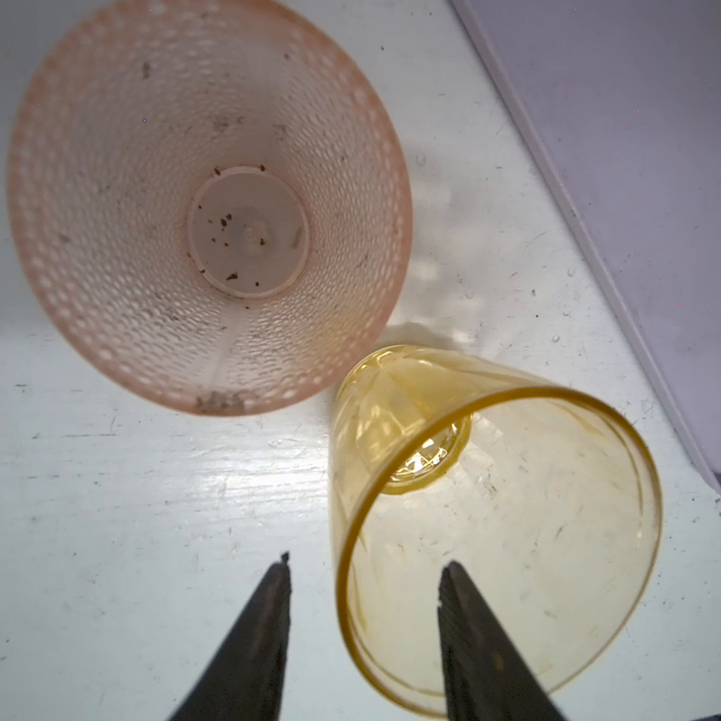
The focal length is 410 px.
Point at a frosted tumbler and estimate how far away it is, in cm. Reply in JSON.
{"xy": [211, 216], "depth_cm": 14.4}
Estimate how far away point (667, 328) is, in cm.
19.6
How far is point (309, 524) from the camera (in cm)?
18.5
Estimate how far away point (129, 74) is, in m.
0.080
